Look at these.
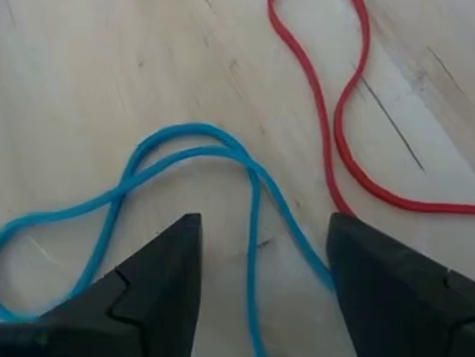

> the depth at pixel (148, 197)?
Seen from the camera, pixel (148, 197) lies at a depth of 12 cm.
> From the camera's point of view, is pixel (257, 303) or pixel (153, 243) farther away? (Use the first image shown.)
Seen from the camera, of pixel (153, 243) and pixel (257, 303) the further one is pixel (257, 303).
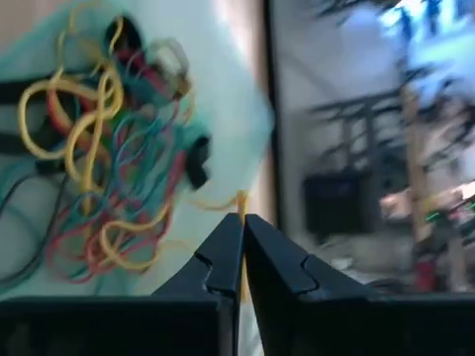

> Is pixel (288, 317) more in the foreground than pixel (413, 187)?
Yes
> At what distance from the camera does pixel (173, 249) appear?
The distance from the camera to pixel (173, 249) is 29 cm.
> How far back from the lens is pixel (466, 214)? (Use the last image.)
The camera depth at pixel (466, 214) is 288 cm.
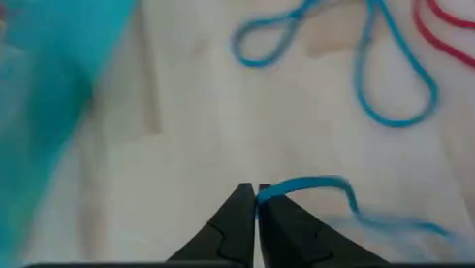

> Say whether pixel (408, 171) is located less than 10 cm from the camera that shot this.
No
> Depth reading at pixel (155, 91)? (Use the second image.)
The range from the camera to pixel (155, 91) is 25 cm.
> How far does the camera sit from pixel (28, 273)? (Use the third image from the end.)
The camera sees pixel (28, 273) at a depth of 11 cm.
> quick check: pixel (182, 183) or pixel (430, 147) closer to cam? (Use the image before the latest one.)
Of pixel (182, 183) and pixel (430, 147), the one in front from the camera's view is pixel (182, 183).
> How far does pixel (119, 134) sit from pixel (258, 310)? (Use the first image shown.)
The straight-line distance between pixel (258, 310) and pixel (119, 134) is 6 cm.
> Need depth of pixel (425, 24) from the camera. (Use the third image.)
Pixel (425, 24) sits 15 cm from the camera.
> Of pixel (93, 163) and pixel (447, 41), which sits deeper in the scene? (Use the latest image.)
Between pixel (447, 41) and pixel (93, 163), the one that lies farther from the camera is pixel (93, 163).
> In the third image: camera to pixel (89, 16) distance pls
The range from the camera to pixel (89, 16) is 18 cm.
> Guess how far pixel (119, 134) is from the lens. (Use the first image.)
The camera depth at pixel (119, 134) is 12 cm.
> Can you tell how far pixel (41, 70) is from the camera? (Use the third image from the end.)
The distance from the camera to pixel (41, 70) is 13 cm.
